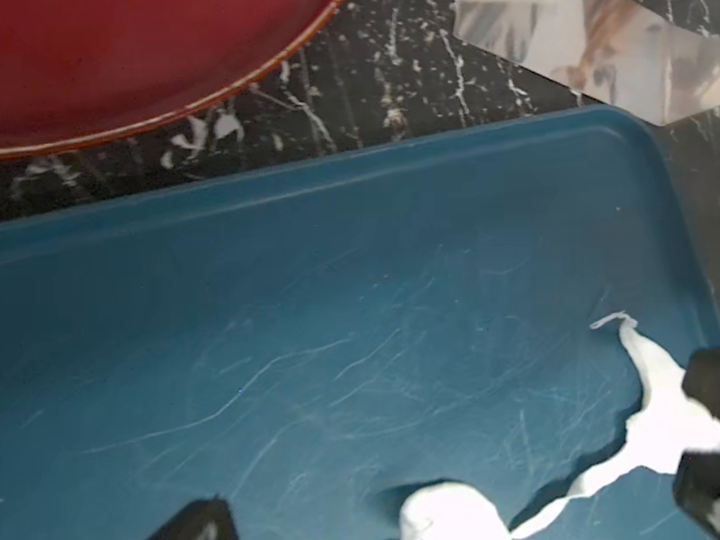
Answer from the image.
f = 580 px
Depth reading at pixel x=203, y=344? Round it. 22 centimetres
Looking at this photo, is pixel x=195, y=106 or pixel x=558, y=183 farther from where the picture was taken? pixel x=558, y=183
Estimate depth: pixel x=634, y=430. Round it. 26 centimetres
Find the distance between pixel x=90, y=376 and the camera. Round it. 22 centimetres
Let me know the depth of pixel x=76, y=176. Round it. 23 centimetres
